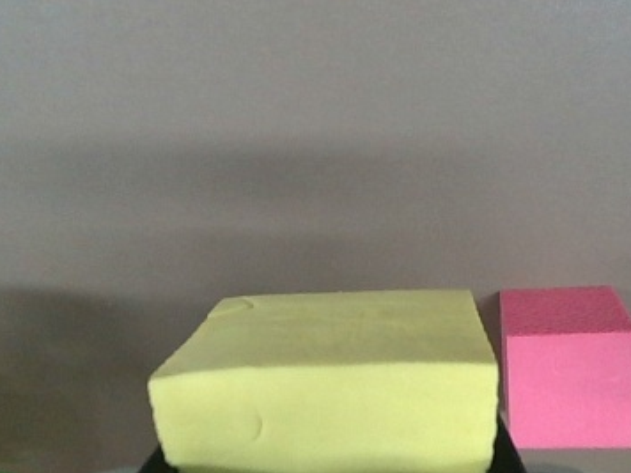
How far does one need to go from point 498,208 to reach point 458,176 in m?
0.028

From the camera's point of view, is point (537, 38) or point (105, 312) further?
point (105, 312)

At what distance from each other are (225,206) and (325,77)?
0.093m

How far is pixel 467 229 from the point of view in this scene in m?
0.365

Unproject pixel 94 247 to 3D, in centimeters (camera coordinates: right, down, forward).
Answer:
(-12.8, 0.5, 41.8)

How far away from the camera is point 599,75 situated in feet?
1.076

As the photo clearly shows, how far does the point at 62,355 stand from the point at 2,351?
0.132 ft

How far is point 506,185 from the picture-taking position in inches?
13.95

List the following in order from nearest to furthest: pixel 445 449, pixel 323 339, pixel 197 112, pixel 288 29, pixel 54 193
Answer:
pixel 445 449 → pixel 323 339 → pixel 288 29 → pixel 197 112 → pixel 54 193

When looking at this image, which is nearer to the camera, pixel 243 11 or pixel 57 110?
pixel 243 11

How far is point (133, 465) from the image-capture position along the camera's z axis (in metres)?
0.454

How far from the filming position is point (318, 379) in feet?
0.413

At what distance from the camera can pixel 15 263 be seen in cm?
43.3

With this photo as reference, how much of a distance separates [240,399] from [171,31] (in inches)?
11.31

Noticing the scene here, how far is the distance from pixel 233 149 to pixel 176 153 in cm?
3.3

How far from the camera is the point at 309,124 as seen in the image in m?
0.369

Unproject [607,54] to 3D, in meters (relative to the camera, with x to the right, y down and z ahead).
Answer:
(0.146, -0.091, 0.325)

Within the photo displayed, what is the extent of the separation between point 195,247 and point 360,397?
0.290 metres

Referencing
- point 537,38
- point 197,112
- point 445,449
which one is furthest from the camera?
point 197,112

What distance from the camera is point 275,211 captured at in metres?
0.387

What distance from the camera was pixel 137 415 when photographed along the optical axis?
44.3 cm

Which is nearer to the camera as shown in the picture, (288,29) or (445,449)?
(445,449)

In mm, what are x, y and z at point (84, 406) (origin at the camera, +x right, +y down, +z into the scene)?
(-141, 104, 450)
